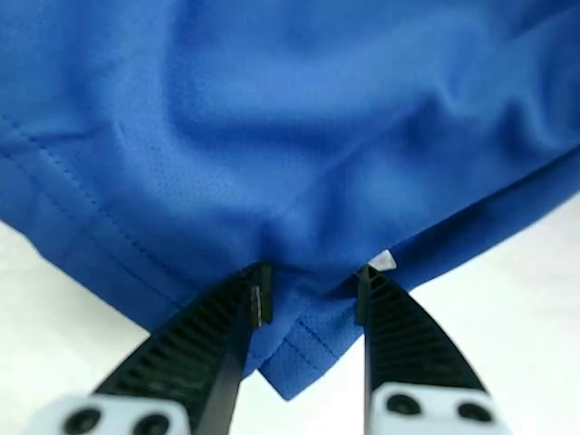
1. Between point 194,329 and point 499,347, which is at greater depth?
Point 499,347
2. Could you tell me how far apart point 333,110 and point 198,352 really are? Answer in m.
0.073 meters
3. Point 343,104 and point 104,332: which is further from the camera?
Point 104,332
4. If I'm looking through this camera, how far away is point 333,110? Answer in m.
0.116 meters
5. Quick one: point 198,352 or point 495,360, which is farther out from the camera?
Point 495,360
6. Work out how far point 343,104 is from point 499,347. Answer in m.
0.133 meters
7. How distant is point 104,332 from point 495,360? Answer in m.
0.162 meters
